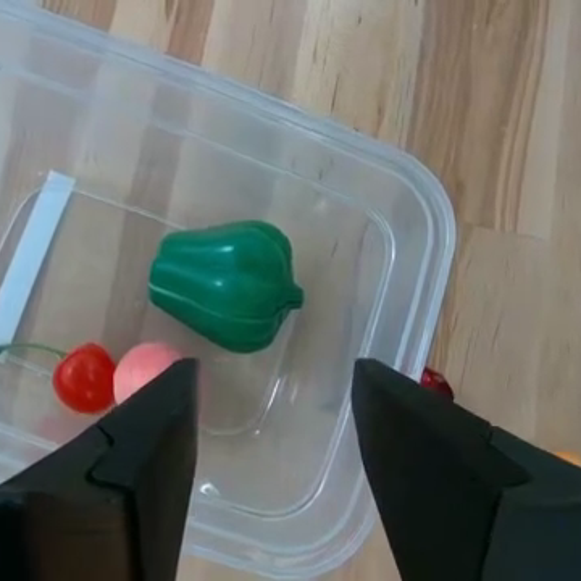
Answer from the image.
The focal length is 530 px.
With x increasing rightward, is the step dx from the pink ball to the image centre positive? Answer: Yes.
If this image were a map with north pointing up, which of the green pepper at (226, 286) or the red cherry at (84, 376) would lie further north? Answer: The green pepper.
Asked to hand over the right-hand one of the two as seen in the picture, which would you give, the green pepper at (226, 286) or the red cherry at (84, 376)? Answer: The green pepper.
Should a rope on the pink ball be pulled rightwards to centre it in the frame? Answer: Yes.
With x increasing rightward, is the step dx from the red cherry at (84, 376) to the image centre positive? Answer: Yes.
